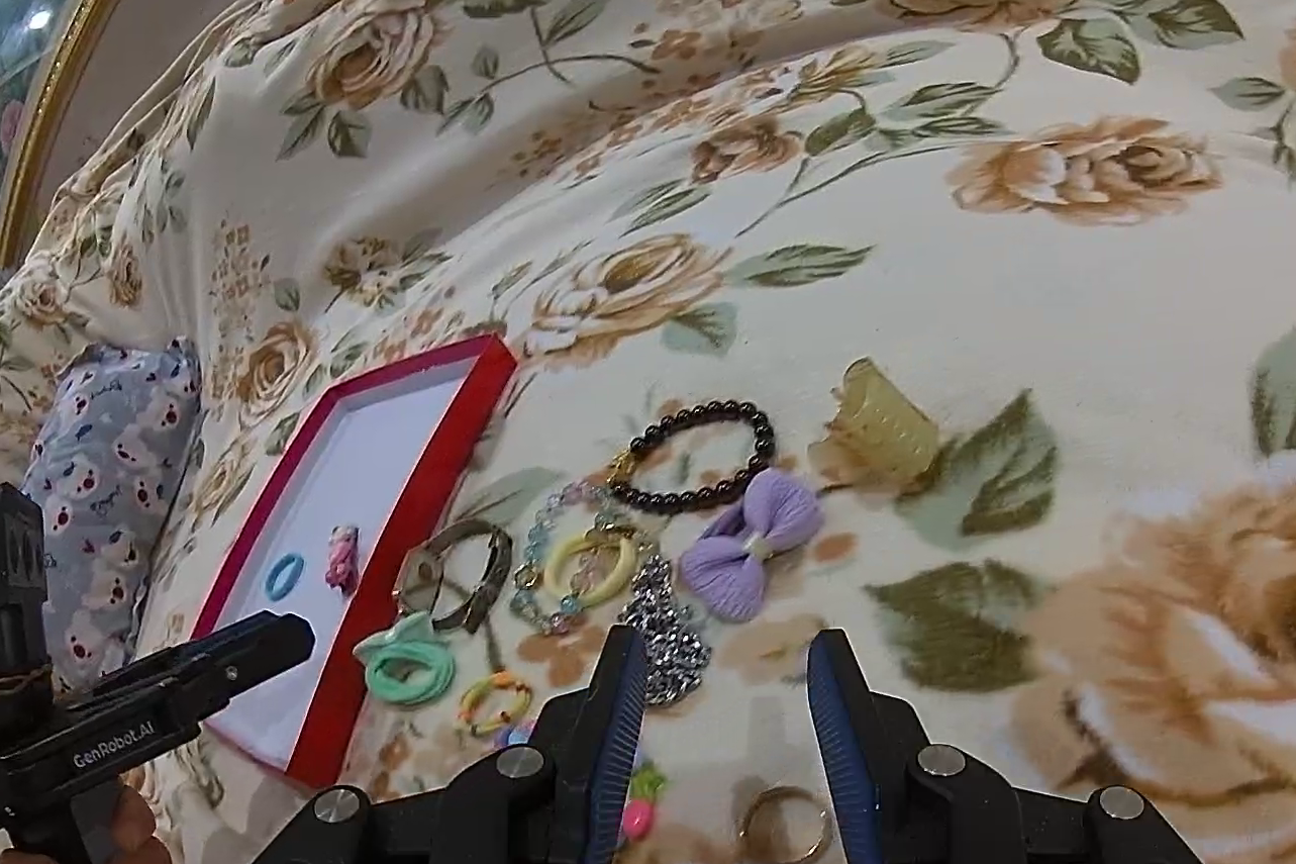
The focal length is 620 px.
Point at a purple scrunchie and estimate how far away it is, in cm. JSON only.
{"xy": [780, 512], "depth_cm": 19.8}
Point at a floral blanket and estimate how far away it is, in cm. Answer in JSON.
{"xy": [1060, 106], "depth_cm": 29.7}
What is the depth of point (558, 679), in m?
0.214
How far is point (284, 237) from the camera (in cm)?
54.9
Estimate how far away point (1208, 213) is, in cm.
20.1
